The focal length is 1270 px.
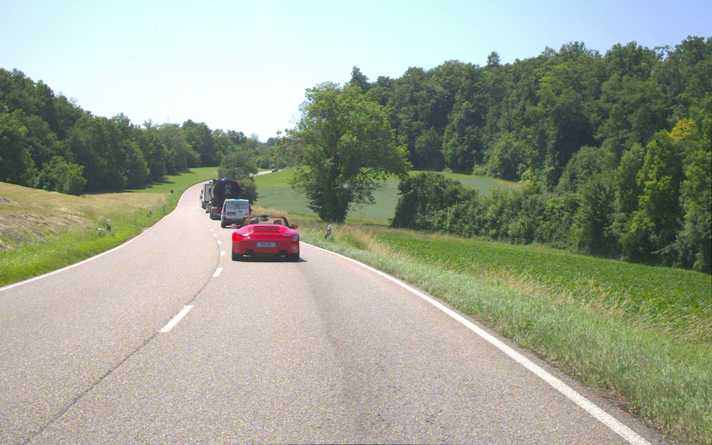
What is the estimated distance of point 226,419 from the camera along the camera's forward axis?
903 cm

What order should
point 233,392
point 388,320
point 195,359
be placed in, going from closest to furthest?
point 233,392, point 195,359, point 388,320

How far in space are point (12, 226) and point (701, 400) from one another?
37.8m

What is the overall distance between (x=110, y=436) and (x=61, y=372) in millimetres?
3294

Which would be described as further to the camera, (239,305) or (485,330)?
(239,305)

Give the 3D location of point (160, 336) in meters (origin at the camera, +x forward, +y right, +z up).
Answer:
(14.62, -2.22, -1.35)

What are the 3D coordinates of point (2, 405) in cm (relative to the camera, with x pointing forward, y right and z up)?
(964, -267, -142)

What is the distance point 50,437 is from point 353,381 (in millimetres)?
3340

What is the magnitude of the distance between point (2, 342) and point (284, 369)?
4.02 meters

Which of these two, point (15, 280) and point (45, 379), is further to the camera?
point (15, 280)

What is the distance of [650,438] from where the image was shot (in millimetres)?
8494

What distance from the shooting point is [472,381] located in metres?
11.1

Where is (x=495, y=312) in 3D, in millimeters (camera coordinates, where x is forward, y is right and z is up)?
(17592, 1959, -1295)

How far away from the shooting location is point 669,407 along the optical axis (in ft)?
30.1

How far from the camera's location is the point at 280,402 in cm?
979

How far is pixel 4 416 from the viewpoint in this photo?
916cm

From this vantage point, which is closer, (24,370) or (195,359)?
(24,370)

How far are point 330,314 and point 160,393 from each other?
25.2 feet

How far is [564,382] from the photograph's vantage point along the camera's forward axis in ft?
36.4

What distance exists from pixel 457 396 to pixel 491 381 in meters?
0.92

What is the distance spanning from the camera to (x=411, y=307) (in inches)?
745

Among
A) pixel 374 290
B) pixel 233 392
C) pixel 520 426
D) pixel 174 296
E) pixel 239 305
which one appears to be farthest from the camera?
pixel 374 290

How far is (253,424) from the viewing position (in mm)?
8898
